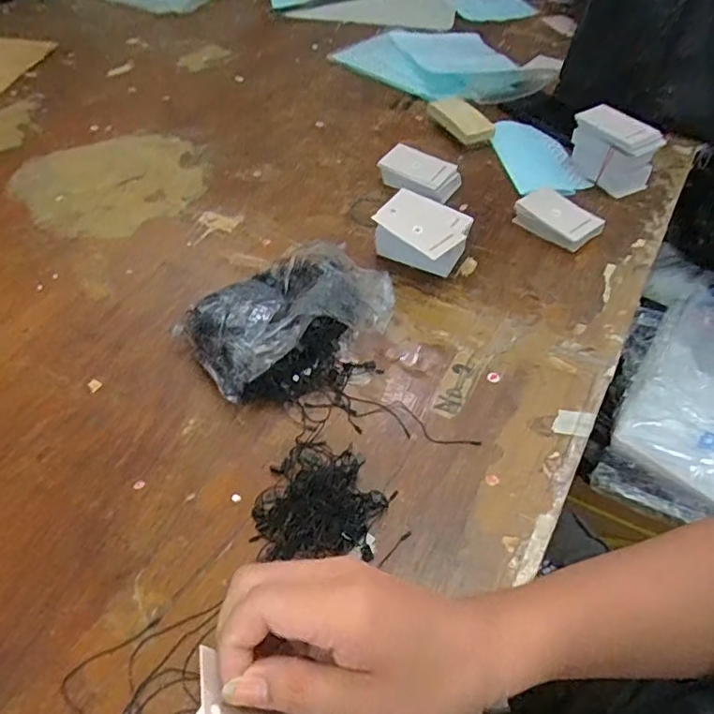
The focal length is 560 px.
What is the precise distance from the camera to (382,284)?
0.466 metres

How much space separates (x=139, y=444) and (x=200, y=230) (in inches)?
10.53

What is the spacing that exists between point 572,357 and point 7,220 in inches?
24.02

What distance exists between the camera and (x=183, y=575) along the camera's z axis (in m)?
0.373

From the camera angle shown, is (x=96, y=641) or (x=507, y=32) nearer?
(x=96, y=641)

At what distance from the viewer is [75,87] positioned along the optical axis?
816 mm

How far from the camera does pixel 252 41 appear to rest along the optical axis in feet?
3.085

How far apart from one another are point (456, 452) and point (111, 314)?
13.63 inches

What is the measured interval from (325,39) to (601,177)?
546mm

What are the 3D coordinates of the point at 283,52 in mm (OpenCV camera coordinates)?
(-120, -499, 914)

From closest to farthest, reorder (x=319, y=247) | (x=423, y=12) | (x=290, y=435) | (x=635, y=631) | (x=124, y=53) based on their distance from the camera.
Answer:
1. (x=635, y=631)
2. (x=290, y=435)
3. (x=319, y=247)
4. (x=124, y=53)
5. (x=423, y=12)

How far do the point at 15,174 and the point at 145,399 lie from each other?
1.328ft

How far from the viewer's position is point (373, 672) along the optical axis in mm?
229

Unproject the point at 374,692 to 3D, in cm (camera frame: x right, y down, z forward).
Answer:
(0.7, 13.8, 22.9)

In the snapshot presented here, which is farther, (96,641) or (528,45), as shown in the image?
(528,45)

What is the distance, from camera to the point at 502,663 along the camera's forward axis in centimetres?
25.2

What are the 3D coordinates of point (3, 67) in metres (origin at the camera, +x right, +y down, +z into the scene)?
(-0.533, -0.436, 0.842)

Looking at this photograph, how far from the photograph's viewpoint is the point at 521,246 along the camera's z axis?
23.66 inches

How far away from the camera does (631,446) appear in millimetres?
856

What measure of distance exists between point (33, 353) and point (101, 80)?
0.547m

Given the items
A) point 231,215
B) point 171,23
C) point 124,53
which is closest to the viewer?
point 231,215

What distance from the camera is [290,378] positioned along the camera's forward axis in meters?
0.465
